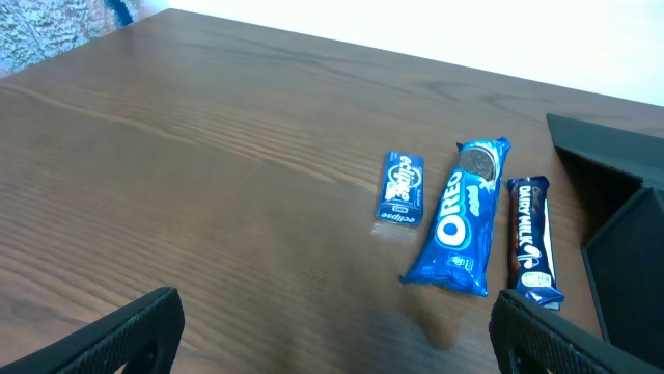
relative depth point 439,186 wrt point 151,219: 5.6 cm
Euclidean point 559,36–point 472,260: 46.7 cm
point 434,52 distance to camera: 57.2 cm
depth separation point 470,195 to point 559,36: 23.6 cm
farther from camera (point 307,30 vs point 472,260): point 307,30
